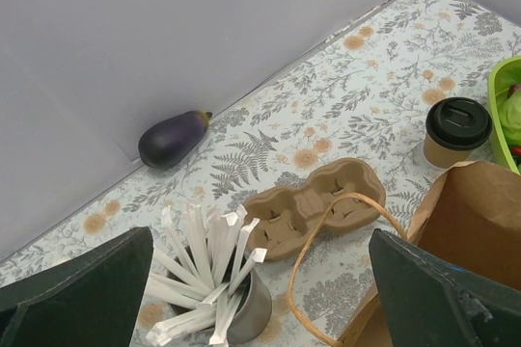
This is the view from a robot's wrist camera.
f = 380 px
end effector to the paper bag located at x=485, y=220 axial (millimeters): 101
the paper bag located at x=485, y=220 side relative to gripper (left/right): right
